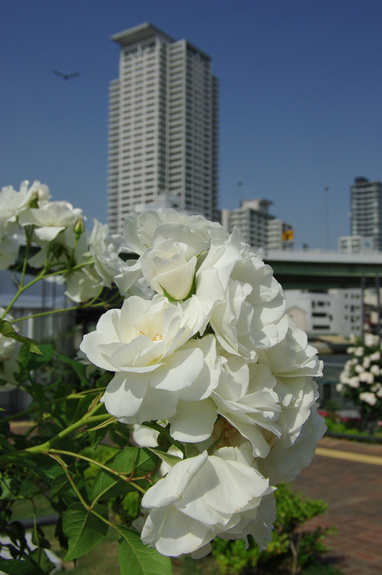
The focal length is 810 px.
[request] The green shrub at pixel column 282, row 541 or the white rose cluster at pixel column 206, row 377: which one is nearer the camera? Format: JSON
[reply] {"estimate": "white rose cluster"}
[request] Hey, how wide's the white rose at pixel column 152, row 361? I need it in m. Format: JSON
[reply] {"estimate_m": 0.089}
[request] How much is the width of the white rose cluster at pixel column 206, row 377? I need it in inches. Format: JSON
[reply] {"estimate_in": 6.0}
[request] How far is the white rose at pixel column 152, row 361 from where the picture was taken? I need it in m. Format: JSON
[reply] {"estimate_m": 0.562}
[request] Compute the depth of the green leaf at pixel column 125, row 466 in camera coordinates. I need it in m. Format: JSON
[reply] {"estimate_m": 0.651}
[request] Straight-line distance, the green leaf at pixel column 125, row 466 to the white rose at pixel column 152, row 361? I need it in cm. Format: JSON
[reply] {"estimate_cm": 13.0}
